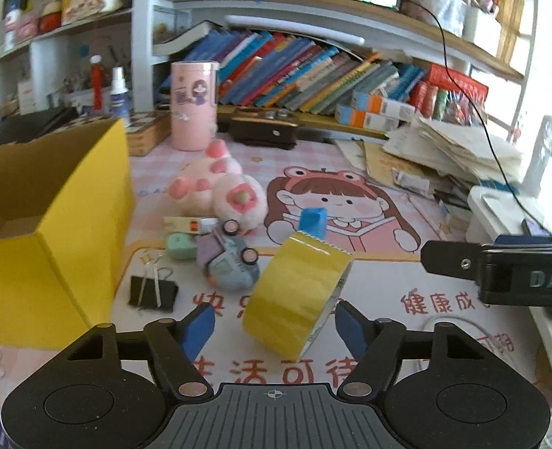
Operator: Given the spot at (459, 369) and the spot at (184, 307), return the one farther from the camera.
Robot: The spot at (184, 307)
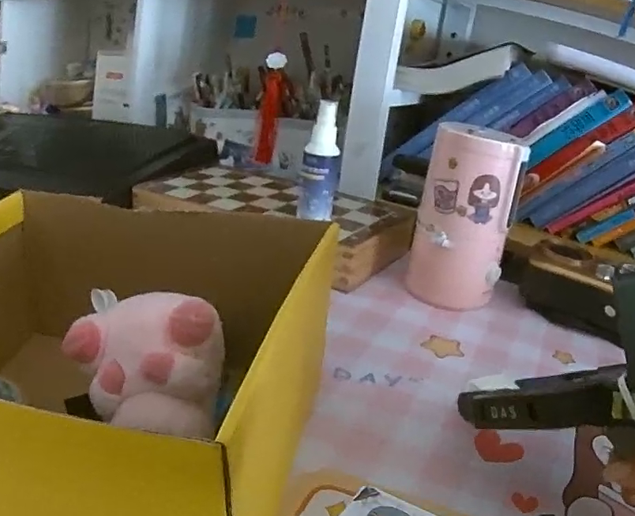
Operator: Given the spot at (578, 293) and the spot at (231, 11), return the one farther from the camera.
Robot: The spot at (231, 11)
